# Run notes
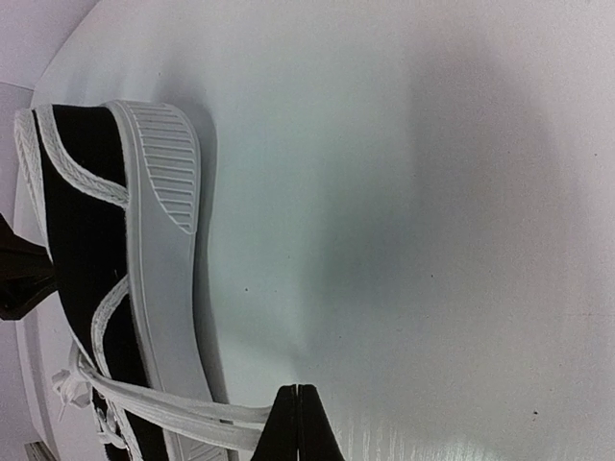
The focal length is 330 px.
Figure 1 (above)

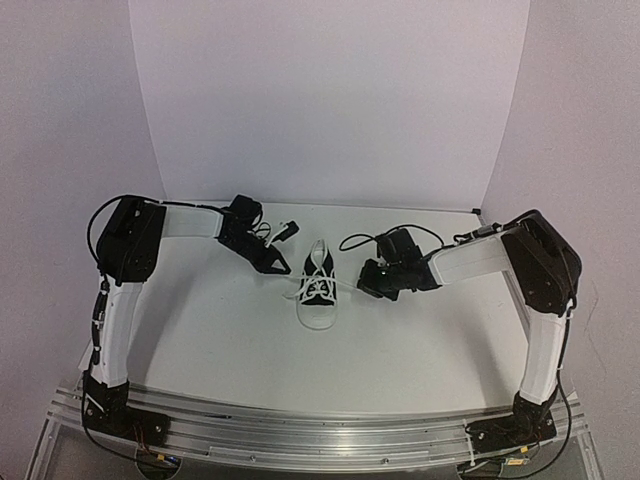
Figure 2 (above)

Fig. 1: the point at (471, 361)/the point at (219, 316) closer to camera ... the point at (471, 361)
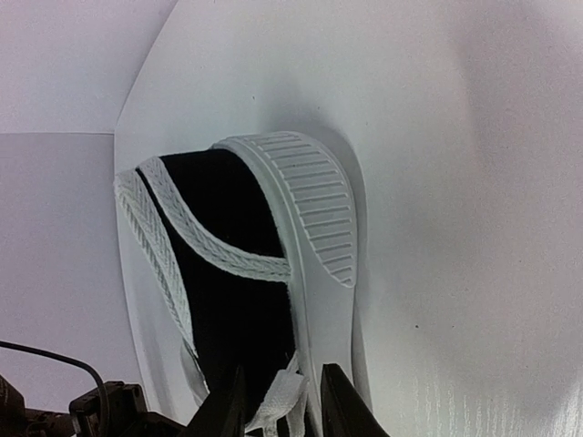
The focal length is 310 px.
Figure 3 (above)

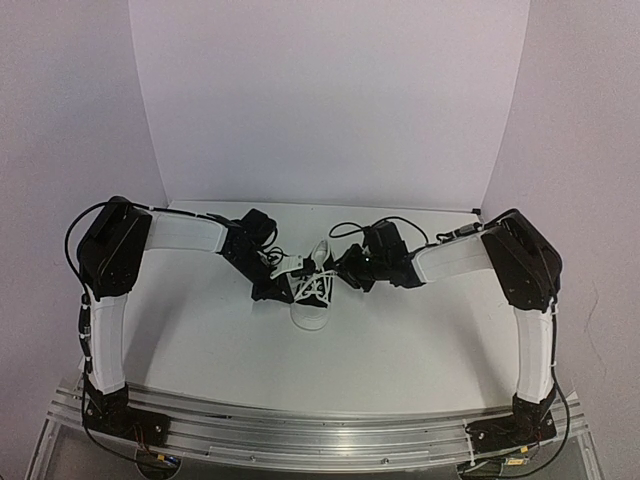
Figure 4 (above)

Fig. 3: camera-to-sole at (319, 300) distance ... 11.0 cm
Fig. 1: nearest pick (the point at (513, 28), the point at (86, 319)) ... the point at (513, 28)
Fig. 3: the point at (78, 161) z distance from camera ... 57.5 cm
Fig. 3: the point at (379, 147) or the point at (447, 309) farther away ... the point at (379, 147)
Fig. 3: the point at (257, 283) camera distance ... 9.9 cm
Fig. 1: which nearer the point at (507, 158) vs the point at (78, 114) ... the point at (507, 158)
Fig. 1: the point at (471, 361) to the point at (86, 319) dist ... 13.7 cm
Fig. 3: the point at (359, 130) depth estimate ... 12.9 cm
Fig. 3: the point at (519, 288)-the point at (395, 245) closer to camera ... the point at (519, 288)
